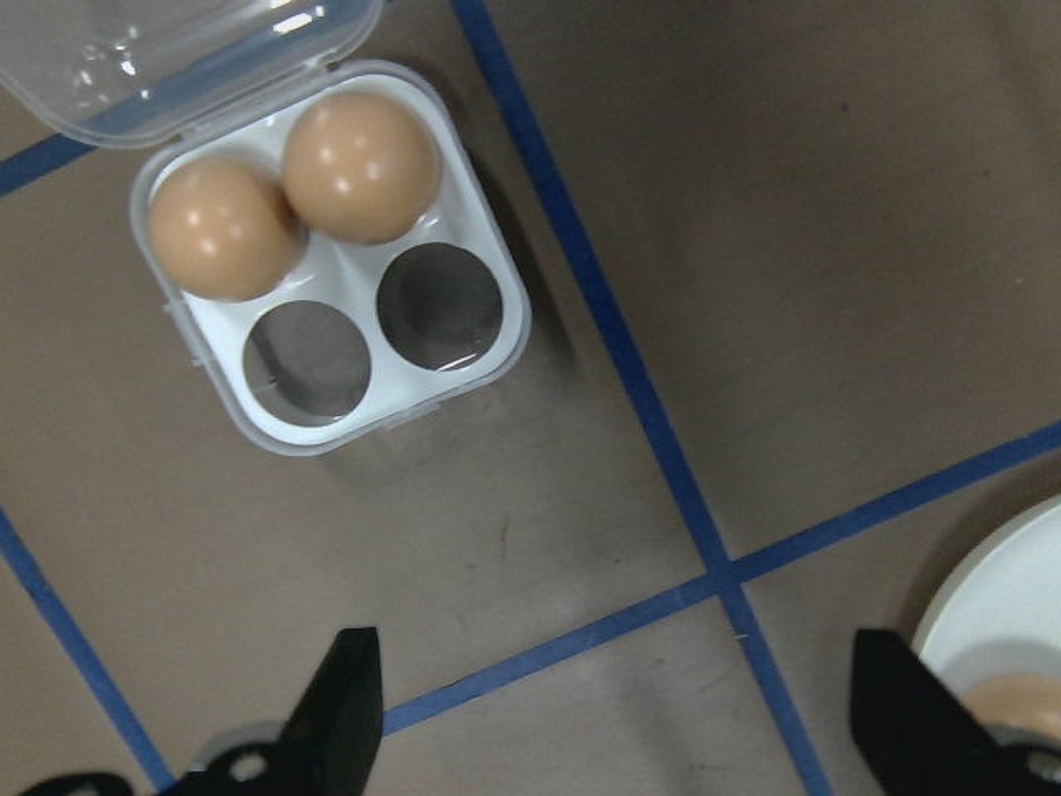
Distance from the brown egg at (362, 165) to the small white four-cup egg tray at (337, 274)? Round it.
The real-world distance between the small white four-cup egg tray at (337, 274) and the brown egg at (362, 165) is approximately 4 centimeters.
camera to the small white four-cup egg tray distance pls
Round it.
The small white four-cup egg tray appears at a camera distance of 24 centimeters.
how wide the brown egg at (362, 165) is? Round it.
The estimated width of the brown egg at (362, 165) is 4 centimeters.
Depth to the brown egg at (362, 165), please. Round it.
The brown egg at (362, 165) appears at a camera distance of 21 centimeters.
